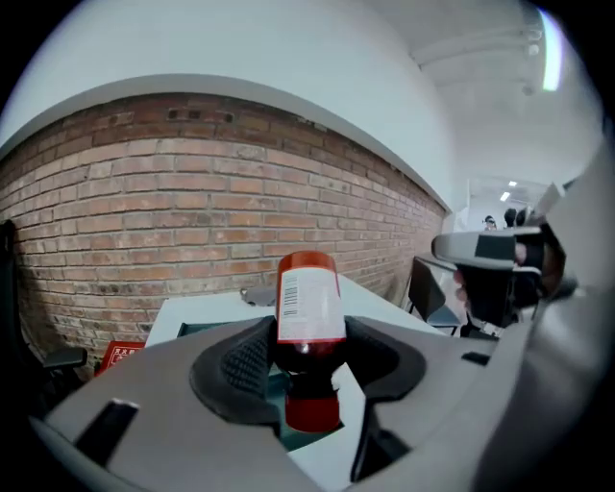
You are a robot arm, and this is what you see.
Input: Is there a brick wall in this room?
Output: Yes, a brick wall runs along the back of the room.
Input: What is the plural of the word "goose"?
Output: Geese
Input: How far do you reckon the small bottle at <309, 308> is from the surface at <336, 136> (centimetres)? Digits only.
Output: 76
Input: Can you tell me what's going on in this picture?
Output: A gripper with black fingers holds a reddish-brown labelled container over a white table, with a brick wall behind it.
